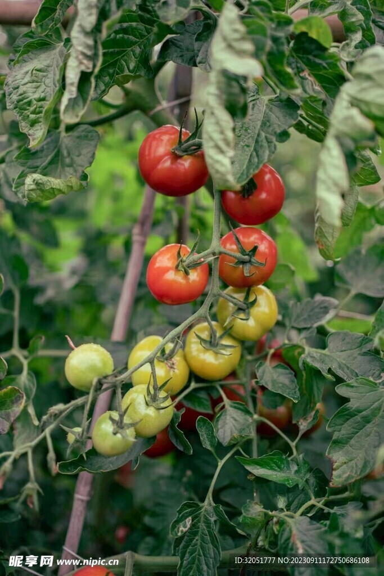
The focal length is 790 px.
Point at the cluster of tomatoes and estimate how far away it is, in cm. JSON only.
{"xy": [183, 287], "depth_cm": 54.5}
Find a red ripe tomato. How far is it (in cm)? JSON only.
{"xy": [170, 163], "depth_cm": 57.7}
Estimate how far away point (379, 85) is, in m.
0.43
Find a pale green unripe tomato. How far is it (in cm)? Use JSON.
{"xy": [87, 365], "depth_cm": 54.4}
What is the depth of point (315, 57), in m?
0.49
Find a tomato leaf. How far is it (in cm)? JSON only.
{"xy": [35, 86], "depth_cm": 53.7}
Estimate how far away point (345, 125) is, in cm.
42.4
